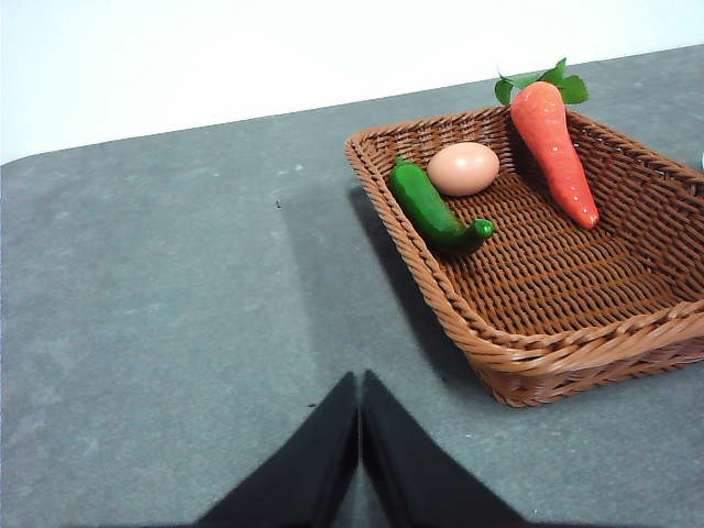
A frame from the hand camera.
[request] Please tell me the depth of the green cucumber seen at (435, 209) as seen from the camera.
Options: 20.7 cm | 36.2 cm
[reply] 36.2 cm
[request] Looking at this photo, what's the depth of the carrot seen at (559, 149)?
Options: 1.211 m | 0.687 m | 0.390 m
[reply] 0.390 m
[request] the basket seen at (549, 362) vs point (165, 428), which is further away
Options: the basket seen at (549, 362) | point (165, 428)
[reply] point (165, 428)
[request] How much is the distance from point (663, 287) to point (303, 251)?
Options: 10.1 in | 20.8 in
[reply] 10.1 in
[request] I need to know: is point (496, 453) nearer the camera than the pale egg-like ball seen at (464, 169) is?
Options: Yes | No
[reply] Yes
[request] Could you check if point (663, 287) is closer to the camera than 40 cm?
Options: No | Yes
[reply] Yes
